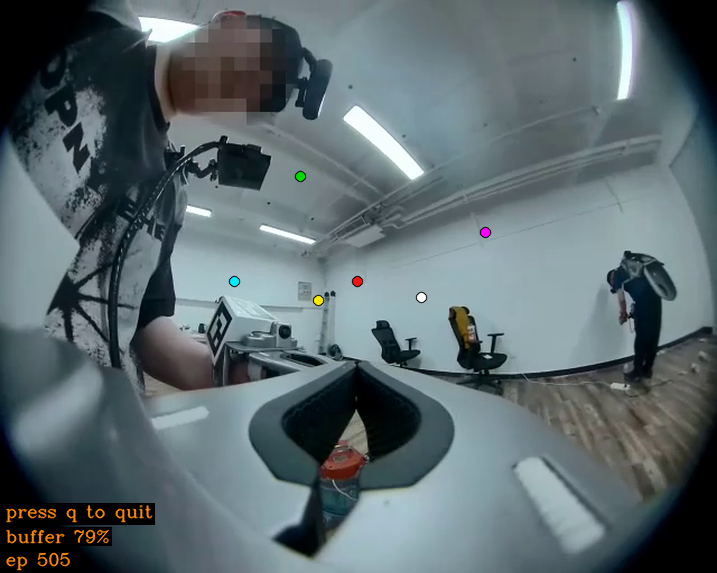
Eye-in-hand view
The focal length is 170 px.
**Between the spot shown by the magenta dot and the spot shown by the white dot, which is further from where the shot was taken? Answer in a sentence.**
When the spot shown by the white dot and the spot shown by the magenta dot are compared by camera distance, the farther is the spot shown by the white dot.

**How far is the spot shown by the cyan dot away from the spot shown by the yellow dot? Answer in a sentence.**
The 3D distance between the spot shown by the cyan dot and the spot shown by the yellow dot comes to 252 centimetres.

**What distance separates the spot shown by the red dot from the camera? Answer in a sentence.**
The spot shown by the red dot has a depth from the camera of 448 centimetres.

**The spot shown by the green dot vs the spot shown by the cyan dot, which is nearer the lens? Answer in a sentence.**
Weighing the spot shown by the green dot against the spot shown by the cyan dot for camera distance, the nearer is the spot shown by the green dot.

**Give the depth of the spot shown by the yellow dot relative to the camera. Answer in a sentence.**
From the look of it, the spot shown by the yellow dot is 529 centimetres from the camera.

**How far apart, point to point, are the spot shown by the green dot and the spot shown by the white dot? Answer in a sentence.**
The spot shown by the white dot lies at a distance from the spot shown by the green dot of about 314 centimetres.

